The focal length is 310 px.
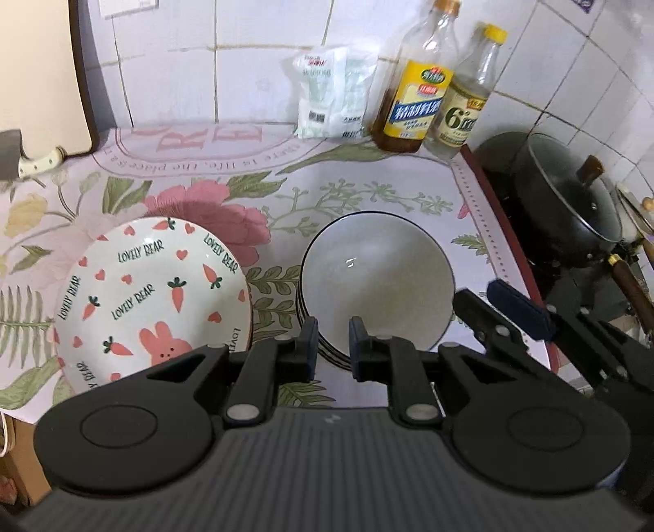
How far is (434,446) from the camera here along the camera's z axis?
48mm

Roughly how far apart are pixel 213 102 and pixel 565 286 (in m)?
0.721

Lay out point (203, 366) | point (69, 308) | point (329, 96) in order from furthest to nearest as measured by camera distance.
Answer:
point (329, 96) → point (69, 308) → point (203, 366)

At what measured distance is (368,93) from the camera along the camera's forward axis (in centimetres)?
41.8

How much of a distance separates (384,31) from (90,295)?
1.588ft

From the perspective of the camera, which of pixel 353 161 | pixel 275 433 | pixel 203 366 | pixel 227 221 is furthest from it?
pixel 353 161

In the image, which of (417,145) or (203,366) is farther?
(417,145)

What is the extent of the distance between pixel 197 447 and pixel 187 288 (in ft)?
0.808

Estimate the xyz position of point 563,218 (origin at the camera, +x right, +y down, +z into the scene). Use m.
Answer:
(0.348, -0.051, 0.357)

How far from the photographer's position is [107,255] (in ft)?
0.822

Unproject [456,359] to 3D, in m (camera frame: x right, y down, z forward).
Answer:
(0.038, 0.032, 0.083)

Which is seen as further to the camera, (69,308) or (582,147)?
(582,147)

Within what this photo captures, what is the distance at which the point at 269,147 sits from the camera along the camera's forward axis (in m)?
0.419

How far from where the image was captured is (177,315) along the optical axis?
0.252 metres

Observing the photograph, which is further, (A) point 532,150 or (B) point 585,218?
(A) point 532,150

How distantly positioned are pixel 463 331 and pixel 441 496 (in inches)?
12.54

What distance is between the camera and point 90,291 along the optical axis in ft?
0.770

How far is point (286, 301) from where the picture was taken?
30.5 cm

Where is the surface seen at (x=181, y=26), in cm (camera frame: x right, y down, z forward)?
(-19.7, -30.0, 28.8)

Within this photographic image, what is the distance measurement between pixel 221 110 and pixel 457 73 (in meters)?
0.369

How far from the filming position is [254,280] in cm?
31.1

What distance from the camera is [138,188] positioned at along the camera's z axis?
0.343 m

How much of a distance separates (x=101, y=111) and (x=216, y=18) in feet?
0.806
